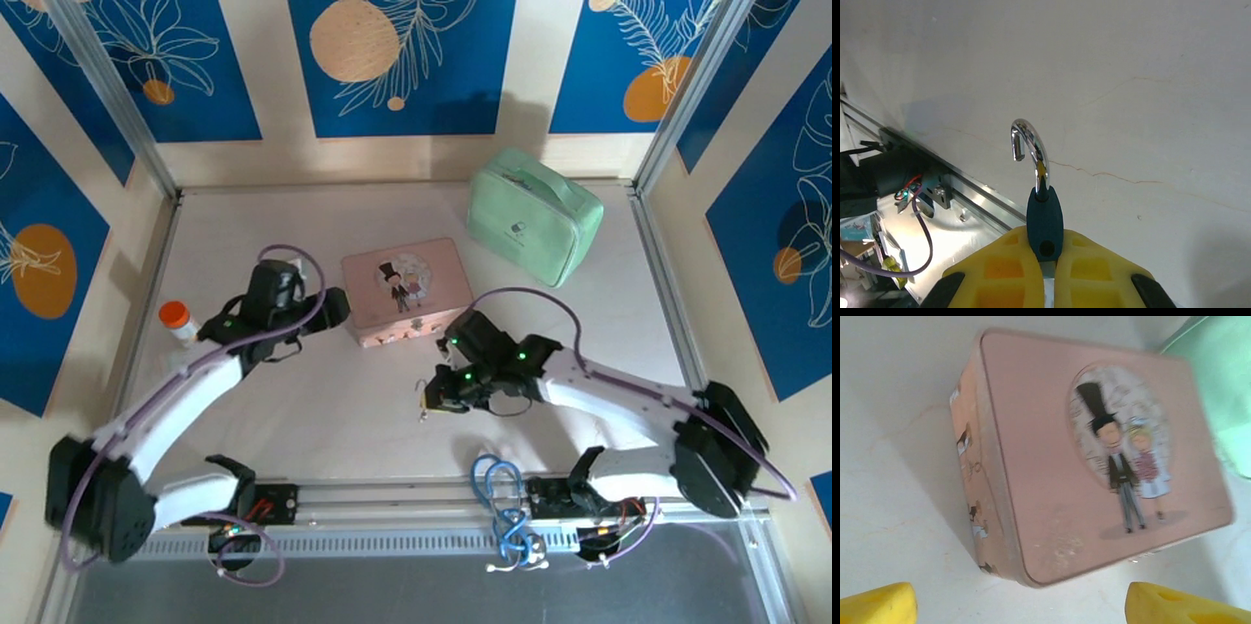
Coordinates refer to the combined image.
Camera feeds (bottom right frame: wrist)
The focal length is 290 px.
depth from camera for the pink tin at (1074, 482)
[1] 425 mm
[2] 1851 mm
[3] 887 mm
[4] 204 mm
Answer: 4
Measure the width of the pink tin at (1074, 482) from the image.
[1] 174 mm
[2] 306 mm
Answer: 1
